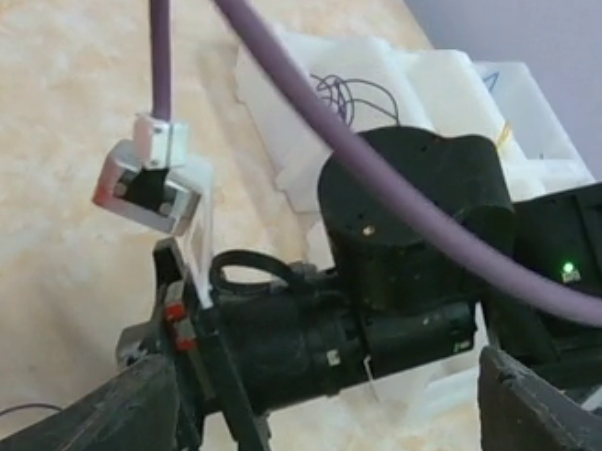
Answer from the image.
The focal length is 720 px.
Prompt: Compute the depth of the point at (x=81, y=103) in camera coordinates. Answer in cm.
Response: about 52.4 centimeters

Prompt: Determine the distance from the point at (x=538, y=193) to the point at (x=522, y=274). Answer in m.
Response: about 0.459 meters

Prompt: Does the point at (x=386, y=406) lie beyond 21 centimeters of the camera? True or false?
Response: true

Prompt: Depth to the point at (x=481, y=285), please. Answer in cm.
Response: about 29.6 centimeters

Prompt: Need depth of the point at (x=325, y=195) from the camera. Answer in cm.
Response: about 26.1 centimeters

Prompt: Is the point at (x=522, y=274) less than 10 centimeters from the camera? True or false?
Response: false

